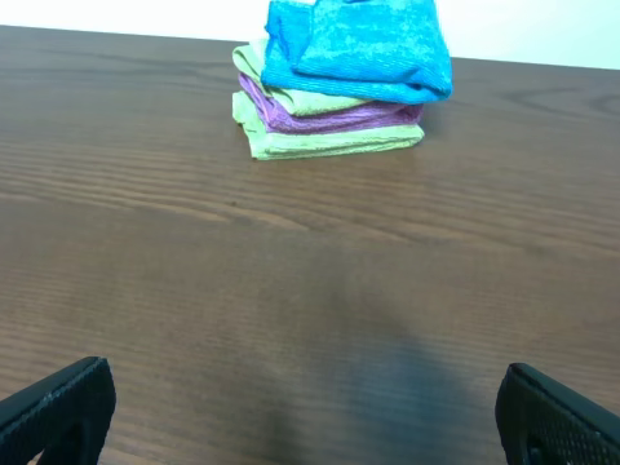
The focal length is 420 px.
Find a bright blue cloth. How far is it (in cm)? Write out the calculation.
Location: (353, 47)
Edge pixels: (266, 52), (447, 52)
Size in pixels = 447 - 266 = 181 px
True size ≈ 14.4 cm
Depth = focal length * true size / size in pixels = 420 * 14.4 / 181 = 33.4 cm
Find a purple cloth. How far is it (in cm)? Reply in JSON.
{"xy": [375, 114], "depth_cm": 35.9}
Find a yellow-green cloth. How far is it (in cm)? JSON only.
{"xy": [306, 103], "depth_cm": 33.2}
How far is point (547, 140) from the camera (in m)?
0.411
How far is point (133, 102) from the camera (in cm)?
44.7
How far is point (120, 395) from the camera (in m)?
0.224
